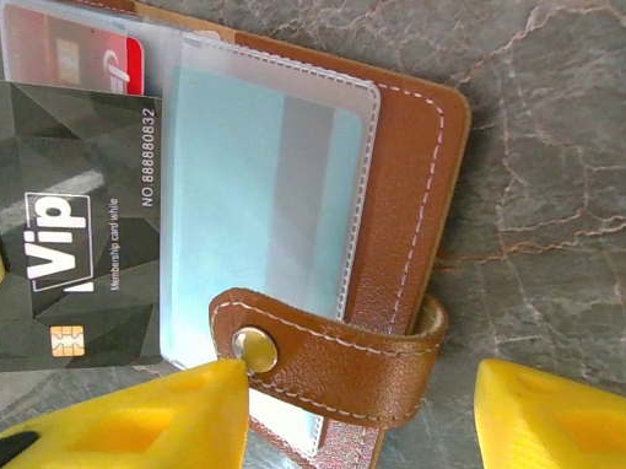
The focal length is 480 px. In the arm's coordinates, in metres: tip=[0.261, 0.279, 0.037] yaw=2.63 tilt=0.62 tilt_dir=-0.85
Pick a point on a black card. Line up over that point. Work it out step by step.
Black card: at (63, 162)
Where the gripper would land: (362, 382)
Offset right in the picture ≈ -0.084 m
Offset up in the picture ≈ 0.037 m
Picture right, in the arm's axes = (cos(yaw), sin(yaw)) = (cos(2.63), sin(2.63)) = (-0.872, 0.490)
Picture up, in the arm's axes = (-sin(yaw), cos(yaw)) = (-0.490, -0.872)
Move = offset right × picture right + offset up × picture up = -0.084 × (-0.872, 0.490) + 0.037 × (-0.490, -0.872) = (0.055, -0.073) m
Goal = tip + move = (0.261, 0.279) + (0.055, -0.073) = (0.316, 0.206) m
Length of the move = √(0.055² + (-0.073)²) = 0.091 m
Lined up to begin with (within 0.02 m)? 0.091 ≥ 0.02, so no
